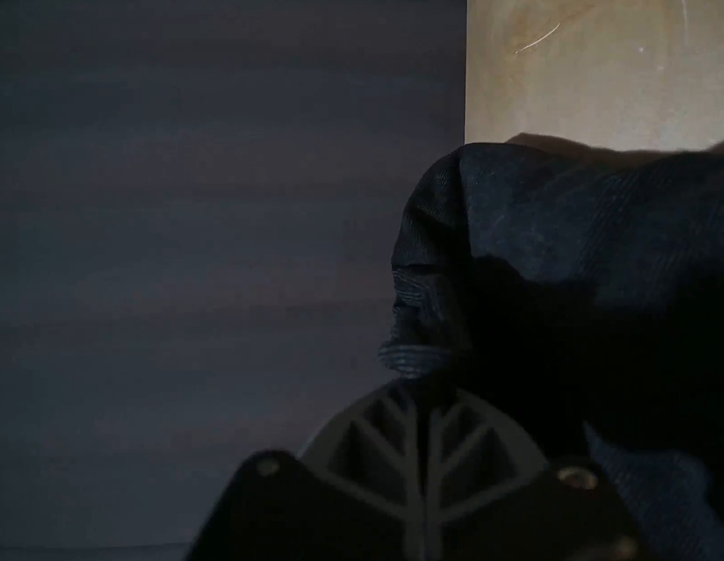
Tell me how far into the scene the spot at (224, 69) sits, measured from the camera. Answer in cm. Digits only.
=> 68.5
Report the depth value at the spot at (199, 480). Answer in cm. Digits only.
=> 83.4
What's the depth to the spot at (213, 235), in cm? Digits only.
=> 74.5
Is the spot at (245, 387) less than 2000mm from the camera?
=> yes
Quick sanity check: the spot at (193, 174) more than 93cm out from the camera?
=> no
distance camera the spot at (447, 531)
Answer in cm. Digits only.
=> 6.2
